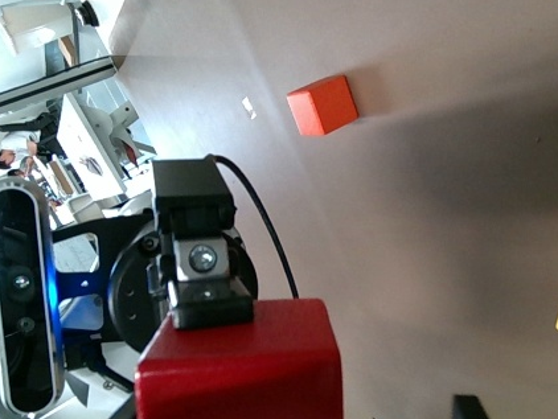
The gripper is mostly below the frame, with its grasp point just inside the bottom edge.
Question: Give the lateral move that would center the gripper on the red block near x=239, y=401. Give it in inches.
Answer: left 0.7in

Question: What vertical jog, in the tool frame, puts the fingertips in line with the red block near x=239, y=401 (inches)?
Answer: up 0.6in

